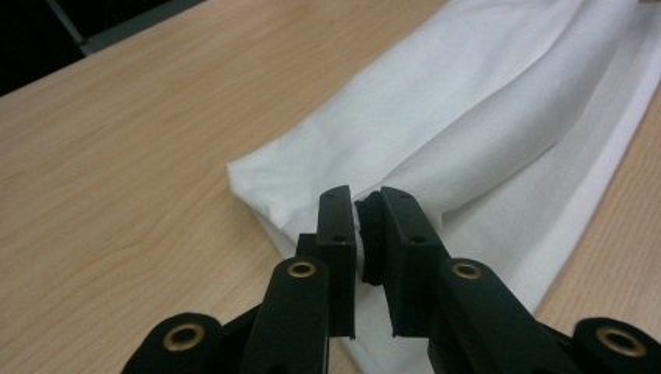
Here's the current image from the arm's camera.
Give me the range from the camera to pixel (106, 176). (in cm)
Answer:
The depth is 25.4cm.
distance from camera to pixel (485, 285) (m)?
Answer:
Maybe 0.065m.
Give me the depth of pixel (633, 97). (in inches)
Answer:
About 8.4in.
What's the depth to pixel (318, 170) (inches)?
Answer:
The camera is 8.5in from pixel (318, 170).
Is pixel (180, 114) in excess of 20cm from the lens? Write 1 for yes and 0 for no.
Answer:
1
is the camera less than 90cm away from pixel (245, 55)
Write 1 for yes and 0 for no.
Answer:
1
